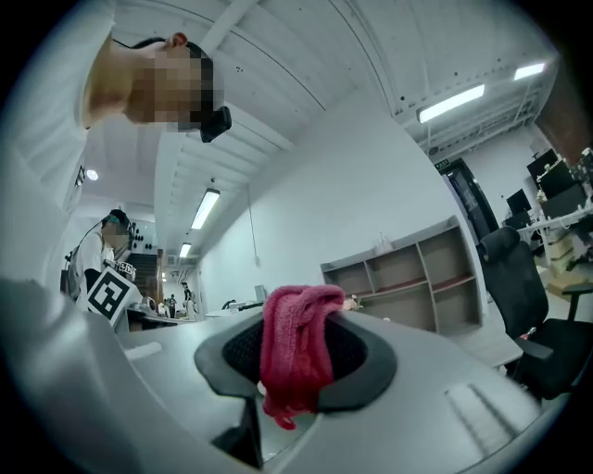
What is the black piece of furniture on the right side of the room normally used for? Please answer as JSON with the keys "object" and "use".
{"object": "office chair", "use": "sitting on, usually while working at a desk"}

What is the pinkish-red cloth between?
The pinkish-red cloth is between the dark jaws of the gripper.

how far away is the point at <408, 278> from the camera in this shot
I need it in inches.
That's 28.1 inches.

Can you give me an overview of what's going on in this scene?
This is a wide, fisheye view of a white-walled workspace with bright ceiling lights. A gripper is holding a cloth over a pale table, while one person leans in close at the upper left and another stands further back near a black-and-white square marker. Empty shelving units, a black office chair and some monitors can be seen on the right.

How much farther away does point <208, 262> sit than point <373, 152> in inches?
About 94.1 inches further away.

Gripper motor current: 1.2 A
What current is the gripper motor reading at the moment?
1.2 A

